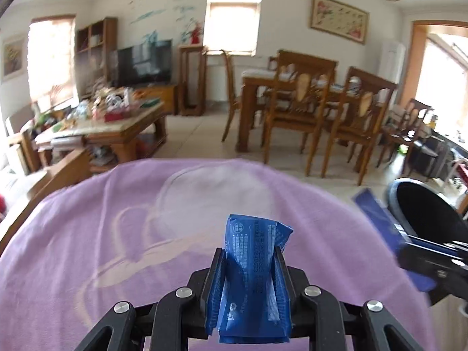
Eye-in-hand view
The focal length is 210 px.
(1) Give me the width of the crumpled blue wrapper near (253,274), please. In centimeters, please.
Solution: 3.3 centimeters
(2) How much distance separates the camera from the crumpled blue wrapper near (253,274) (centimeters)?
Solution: 10.0 centimeters
